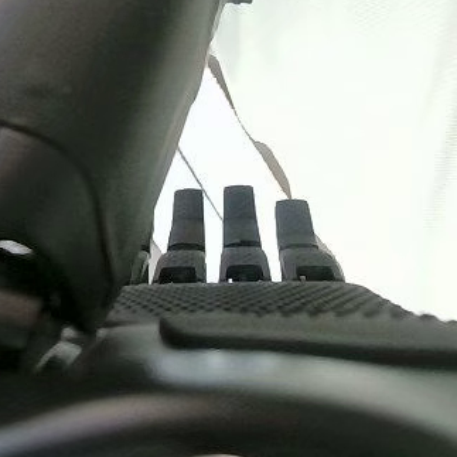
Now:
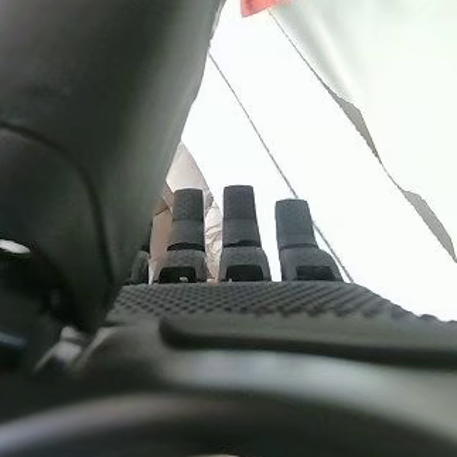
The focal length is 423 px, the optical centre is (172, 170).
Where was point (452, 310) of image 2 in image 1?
hidden
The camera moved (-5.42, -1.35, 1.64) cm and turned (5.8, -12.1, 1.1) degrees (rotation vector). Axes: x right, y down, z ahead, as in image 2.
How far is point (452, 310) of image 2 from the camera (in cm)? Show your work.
In image 1: hidden, so can't triangulate
Estimated depth ~ 57.1 cm
